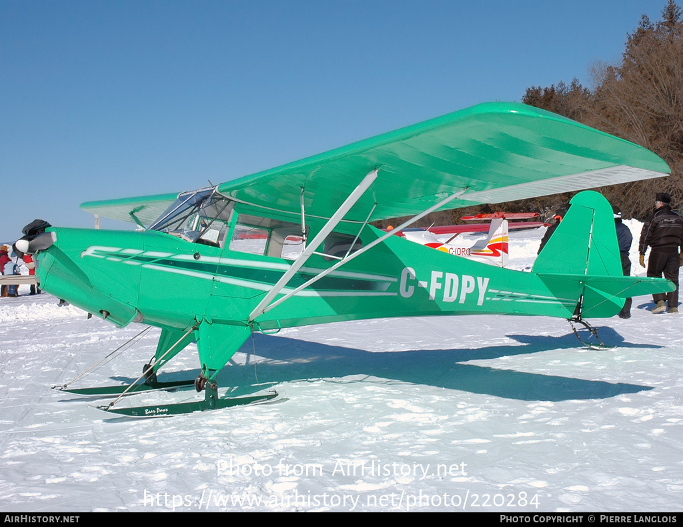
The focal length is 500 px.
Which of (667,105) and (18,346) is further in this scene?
(667,105)

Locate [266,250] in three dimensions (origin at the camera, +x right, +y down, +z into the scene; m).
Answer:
(-0.79, -0.14, 5.33)

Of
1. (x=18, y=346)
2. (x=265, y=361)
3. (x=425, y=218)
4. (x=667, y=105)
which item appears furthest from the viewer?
(x=425, y=218)

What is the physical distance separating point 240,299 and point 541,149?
305 cm

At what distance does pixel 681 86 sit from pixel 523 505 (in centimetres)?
3097

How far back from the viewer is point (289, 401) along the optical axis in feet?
15.7

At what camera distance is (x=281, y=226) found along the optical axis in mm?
5449

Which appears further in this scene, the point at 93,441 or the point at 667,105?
the point at 667,105

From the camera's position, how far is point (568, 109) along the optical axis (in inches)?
1576

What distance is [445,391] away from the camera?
16.4ft

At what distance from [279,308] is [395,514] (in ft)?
9.65

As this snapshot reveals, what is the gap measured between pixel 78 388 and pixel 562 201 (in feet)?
134

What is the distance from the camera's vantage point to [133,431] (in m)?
4.01

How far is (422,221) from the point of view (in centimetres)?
6275

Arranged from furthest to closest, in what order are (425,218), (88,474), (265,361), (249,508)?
(425,218), (265,361), (88,474), (249,508)

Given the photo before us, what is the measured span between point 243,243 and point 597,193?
4711 millimetres

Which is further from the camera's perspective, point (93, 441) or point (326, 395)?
point (326, 395)

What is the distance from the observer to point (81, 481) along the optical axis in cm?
304

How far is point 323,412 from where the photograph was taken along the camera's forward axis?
4402 millimetres

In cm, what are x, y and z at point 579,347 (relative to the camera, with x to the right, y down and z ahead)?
(324, 114, 688)

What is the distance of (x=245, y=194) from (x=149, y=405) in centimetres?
216

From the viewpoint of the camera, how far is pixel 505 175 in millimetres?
4375

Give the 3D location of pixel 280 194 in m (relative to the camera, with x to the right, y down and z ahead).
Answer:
(-0.61, -0.69, 5.02)
